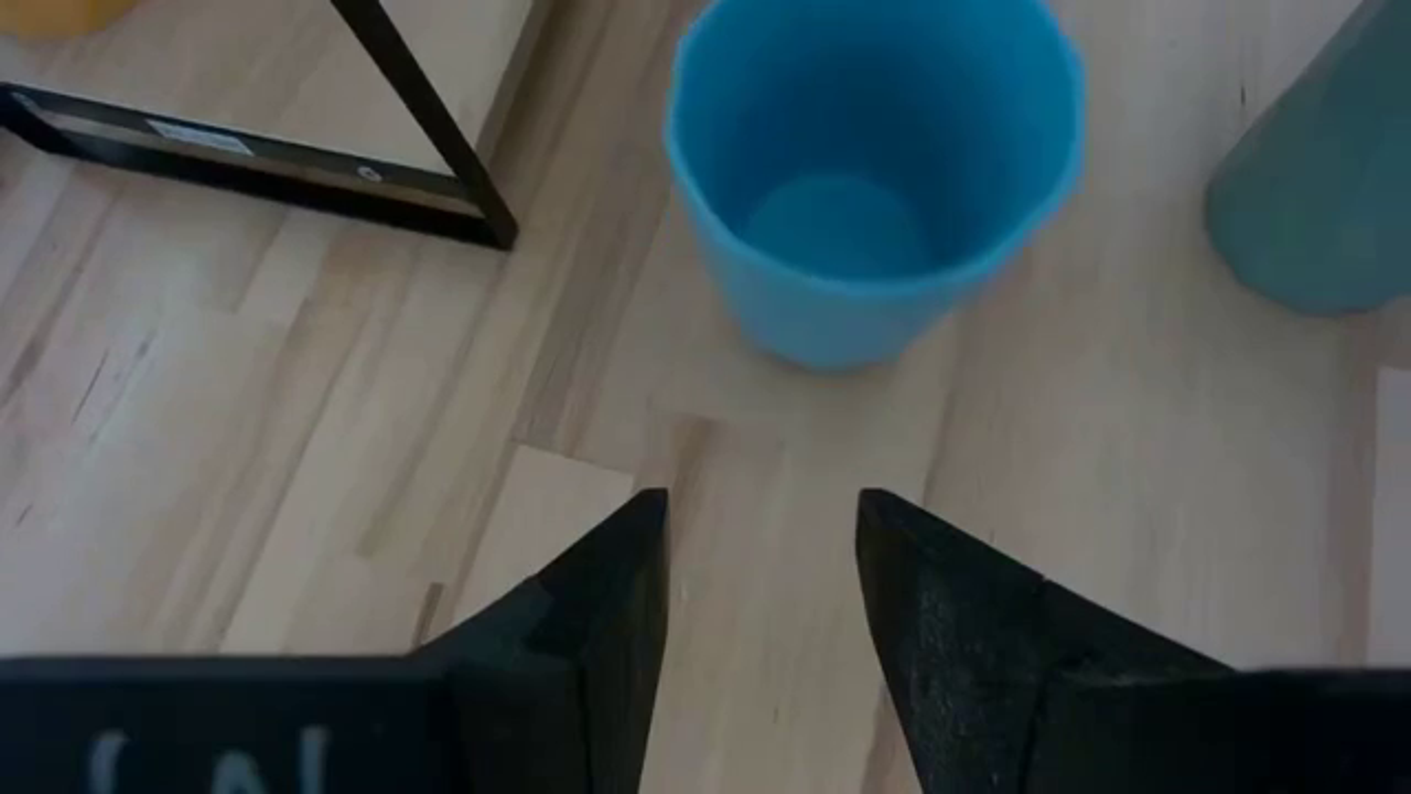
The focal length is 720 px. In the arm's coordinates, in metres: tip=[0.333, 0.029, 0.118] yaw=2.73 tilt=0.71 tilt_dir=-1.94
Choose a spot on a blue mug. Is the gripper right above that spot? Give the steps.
Blue mug: at (874, 117)
Spot straight below the gripper: (759, 605)
Gap right in the picture ≈ 0.037 m
Gap up in the picture ≈ 0.135 m
Picture right, in the arm's axes = (cos(yaw), sin(yaw)) = (cos(2.73), sin(2.73)) = (-0.916, 0.400)
Picture up, in the arm's axes = (-sin(yaw), cos(yaw)) = (-0.400, -0.916)
Move = gap right * picture right + gap up * picture up = 0.037 * (-0.916, 0.400) + 0.135 * (-0.400, -0.916) = (-0.088, -0.109) m
Target = tip + move = (0.333, 0.029) + (-0.088, -0.109) = (0.245, -0.080) m
Distance to move = sqrt((-0.088)^2 + (-0.109)^2) = 0.140 m
Lined up (within 0.02 m)? 0.140 >= 0.02, so no
